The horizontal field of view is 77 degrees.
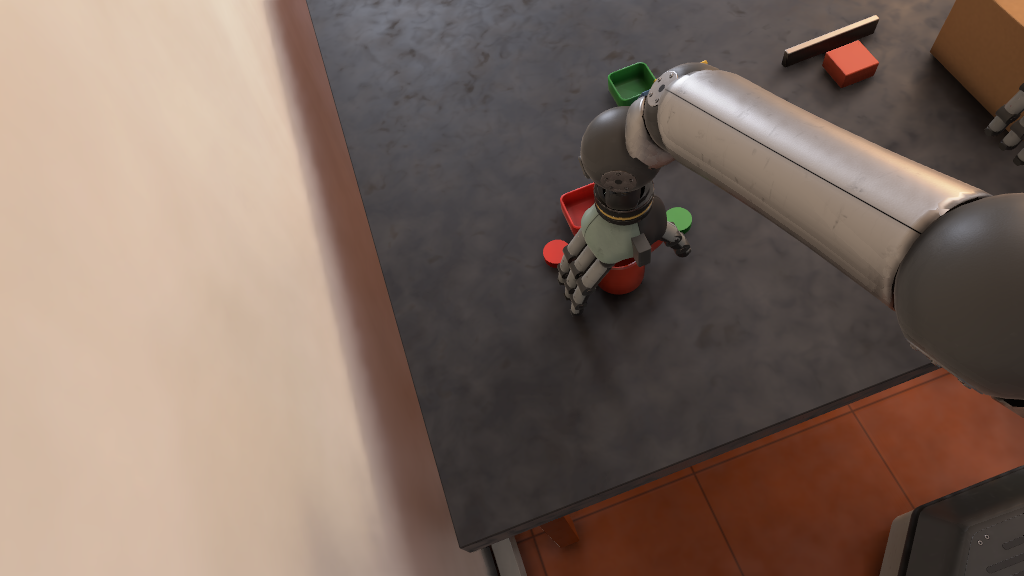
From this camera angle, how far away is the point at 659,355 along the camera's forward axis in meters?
0.772

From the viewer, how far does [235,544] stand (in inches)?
17.84

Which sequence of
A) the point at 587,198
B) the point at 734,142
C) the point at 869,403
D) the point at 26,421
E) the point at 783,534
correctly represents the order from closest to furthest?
the point at 26,421
the point at 734,142
the point at 587,198
the point at 783,534
the point at 869,403

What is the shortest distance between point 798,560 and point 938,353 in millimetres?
1205

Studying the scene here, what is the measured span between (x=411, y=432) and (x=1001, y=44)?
3.270 ft

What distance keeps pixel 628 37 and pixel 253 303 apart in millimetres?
702

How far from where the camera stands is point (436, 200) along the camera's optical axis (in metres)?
0.932

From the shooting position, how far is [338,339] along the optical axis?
897 millimetres

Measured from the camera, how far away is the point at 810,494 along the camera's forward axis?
4.525 ft

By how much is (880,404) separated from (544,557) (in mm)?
814

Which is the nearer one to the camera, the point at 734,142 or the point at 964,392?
the point at 734,142

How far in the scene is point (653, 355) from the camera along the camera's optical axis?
774 millimetres

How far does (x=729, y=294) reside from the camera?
79.2 centimetres

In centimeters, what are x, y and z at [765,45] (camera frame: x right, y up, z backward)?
(37.5, 35.9, -96.1)

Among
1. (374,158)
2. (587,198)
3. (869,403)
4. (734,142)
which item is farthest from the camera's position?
(869,403)

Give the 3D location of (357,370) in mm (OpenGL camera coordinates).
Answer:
(-221, -118, -931)

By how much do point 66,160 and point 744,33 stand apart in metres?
0.898

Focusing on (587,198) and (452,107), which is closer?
(587,198)

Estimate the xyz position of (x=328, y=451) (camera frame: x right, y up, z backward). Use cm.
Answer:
(-19.7, -17.5, -69.7)

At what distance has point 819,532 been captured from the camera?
1344mm

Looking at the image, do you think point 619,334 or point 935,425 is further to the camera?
point 935,425

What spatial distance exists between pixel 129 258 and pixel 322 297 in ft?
1.444

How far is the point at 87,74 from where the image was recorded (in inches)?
19.69
